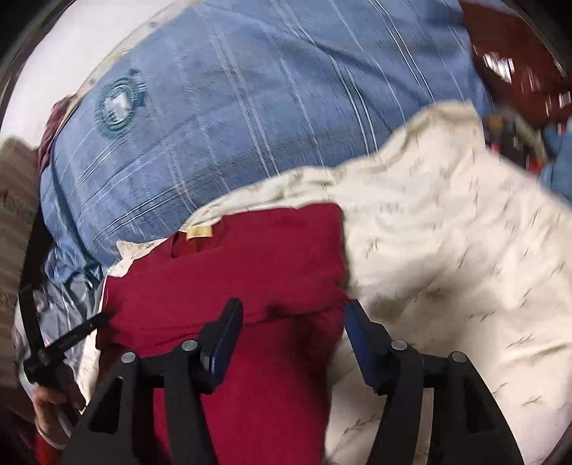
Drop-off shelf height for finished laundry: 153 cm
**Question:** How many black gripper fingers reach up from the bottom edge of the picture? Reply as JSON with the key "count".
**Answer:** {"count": 2}

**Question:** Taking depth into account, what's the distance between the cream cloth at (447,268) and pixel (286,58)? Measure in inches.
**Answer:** 12.8

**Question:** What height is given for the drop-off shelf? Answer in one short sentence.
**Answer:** The drop-off shelf height is 153 cm.

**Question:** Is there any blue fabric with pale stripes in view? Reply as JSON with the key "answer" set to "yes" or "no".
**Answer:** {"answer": "yes"}

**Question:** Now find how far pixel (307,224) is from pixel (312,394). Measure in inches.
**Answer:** 6.2

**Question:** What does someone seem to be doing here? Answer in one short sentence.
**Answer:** Someone seems to be handling or folding cloth with hand-held grippers.

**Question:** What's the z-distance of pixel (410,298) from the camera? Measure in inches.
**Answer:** 5.5

